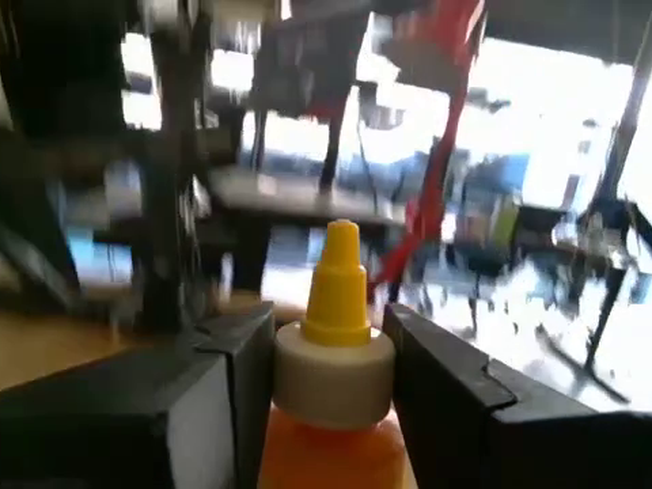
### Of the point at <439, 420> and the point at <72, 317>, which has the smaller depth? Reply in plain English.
It looks like the point at <439, 420> is nearer.

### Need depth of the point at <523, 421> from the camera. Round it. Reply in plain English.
Maybe 5 centimetres.

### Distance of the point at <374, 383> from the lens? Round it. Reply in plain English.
The depth is 9 centimetres.

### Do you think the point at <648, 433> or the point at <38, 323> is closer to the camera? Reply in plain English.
The point at <648, 433> is nearer.

